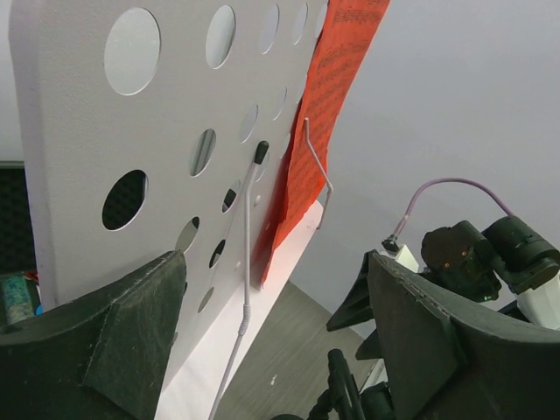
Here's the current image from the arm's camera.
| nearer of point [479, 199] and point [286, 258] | point [286, 258] |
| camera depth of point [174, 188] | 6 inches |
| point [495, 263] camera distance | 17 inches |
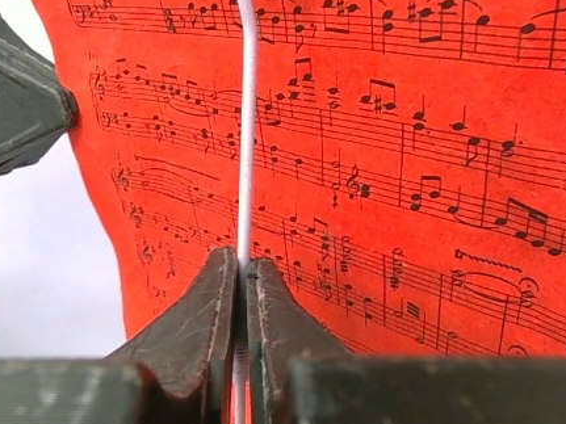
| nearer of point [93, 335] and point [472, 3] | point [472, 3] |
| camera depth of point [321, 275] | 7 inches |
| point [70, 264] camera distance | 27 inches |
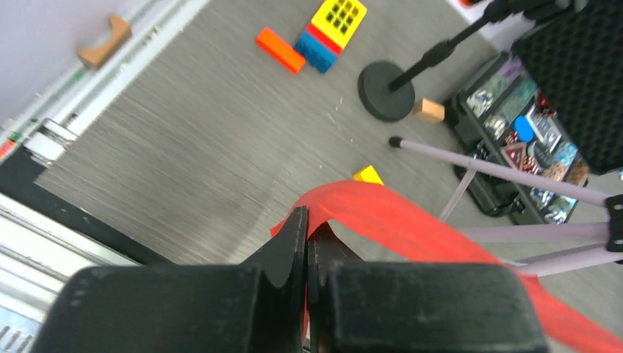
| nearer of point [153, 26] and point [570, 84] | point [153, 26] |
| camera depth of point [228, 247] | 16 inches |
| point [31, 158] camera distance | 14 inches |
